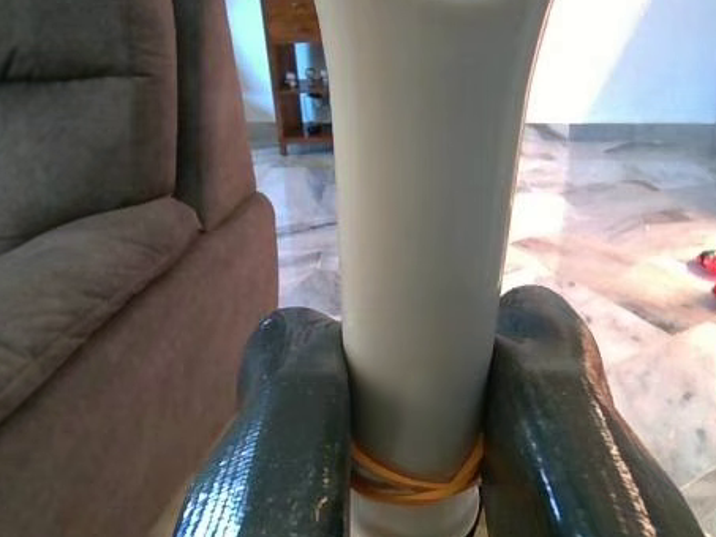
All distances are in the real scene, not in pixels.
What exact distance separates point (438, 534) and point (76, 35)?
0.946 meters

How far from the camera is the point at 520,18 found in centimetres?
6.2

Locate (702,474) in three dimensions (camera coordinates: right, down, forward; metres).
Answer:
(0.601, 0.360, 1.100)

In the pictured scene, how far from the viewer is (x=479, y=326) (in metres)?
0.078

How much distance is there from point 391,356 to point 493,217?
0.021 metres

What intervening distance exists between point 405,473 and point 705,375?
4.806ft

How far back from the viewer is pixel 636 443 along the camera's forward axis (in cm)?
6.9

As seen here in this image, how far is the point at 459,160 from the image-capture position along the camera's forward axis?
6.6 cm

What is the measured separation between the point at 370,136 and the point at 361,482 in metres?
0.048

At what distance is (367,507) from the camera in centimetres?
9.1

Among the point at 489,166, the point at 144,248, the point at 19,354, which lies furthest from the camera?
the point at 144,248

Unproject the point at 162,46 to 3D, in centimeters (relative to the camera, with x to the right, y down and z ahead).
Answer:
(-27.6, -31.1, 92.8)

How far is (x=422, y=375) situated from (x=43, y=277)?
31.81 inches

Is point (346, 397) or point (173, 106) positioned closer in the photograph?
point (346, 397)

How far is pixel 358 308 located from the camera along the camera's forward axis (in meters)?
0.080

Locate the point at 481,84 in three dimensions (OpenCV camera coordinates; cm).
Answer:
(1.2, -1.8, 6.3)

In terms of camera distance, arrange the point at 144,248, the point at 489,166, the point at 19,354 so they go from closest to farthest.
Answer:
the point at 489,166
the point at 19,354
the point at 144,248

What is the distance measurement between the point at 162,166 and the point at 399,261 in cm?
94.0

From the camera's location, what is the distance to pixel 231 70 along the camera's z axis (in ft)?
3.517

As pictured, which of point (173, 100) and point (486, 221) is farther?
point (173, 100)

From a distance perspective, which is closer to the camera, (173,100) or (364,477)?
(364,477)

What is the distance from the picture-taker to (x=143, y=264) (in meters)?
0.861

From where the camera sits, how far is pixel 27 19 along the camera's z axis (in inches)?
34.93
